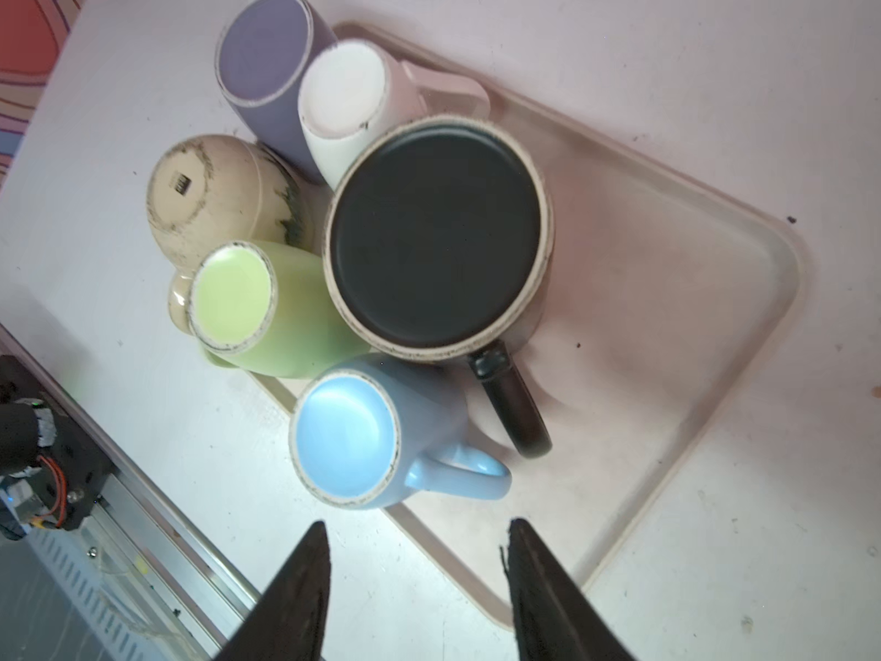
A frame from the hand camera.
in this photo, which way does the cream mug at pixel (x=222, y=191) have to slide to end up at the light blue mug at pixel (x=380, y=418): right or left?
right
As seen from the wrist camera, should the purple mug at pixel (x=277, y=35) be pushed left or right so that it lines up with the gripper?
right
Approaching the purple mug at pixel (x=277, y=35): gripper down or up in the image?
up
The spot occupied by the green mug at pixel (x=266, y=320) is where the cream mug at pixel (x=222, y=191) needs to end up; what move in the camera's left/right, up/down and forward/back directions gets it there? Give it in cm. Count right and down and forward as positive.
(4.3, 7.5, -4.0)
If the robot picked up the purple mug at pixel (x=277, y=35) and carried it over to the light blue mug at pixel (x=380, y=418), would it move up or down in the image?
down
